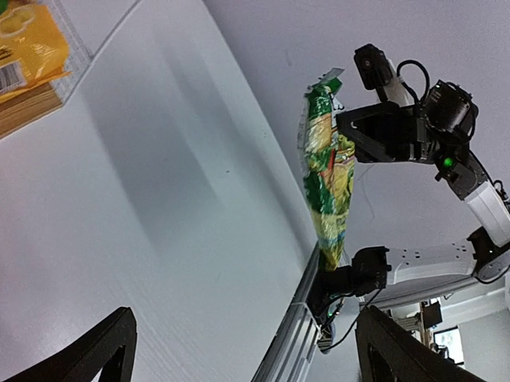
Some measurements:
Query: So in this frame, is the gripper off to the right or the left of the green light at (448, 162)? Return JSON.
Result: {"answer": "left"}
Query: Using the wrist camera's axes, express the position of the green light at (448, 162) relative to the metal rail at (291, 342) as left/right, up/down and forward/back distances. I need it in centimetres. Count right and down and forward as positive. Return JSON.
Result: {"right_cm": 19.5, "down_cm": -28.8, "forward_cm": -9.9}
